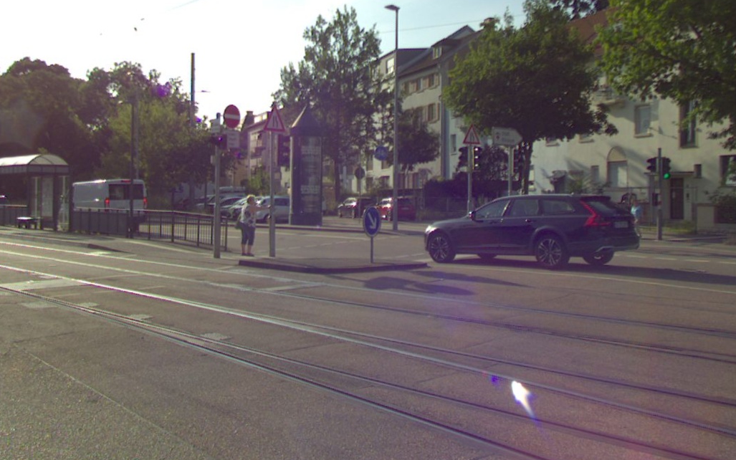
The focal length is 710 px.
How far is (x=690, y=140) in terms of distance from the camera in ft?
132

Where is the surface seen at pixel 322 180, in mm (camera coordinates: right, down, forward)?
(-2171, -2202, 32724)

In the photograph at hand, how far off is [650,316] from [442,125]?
54.2 metres

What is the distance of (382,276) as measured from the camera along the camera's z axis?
1338 cm

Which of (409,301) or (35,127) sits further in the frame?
(35,127)

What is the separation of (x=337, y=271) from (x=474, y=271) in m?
2.73

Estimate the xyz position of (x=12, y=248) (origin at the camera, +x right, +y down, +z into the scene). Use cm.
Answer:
(-1081, 57, 2066)

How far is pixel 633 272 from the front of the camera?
46.8 feet

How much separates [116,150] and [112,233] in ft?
76.6

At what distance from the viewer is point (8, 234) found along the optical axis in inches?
999

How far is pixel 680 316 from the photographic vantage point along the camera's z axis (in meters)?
9.43

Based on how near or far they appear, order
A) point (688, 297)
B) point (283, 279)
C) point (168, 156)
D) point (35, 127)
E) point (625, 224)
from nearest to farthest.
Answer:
point (688, 297), point (283, 279), point (625, 224), point (168, 156), point (35, 127)

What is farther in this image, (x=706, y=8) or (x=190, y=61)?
(x=190, y=61)

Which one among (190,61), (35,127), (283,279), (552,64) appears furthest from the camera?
(35,127)

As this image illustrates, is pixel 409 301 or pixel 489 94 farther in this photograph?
pixel 489 94

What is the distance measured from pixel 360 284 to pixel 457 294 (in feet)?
6.59

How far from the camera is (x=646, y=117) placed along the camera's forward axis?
1695 inches

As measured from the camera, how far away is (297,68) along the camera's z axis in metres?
59.4

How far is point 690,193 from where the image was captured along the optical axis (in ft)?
131

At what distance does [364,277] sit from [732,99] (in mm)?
19417

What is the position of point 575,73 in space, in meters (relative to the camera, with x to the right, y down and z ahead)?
(9.76, -7.33, 35.43)

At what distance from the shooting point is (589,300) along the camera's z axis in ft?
34.9

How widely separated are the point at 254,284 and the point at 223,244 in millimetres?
11950
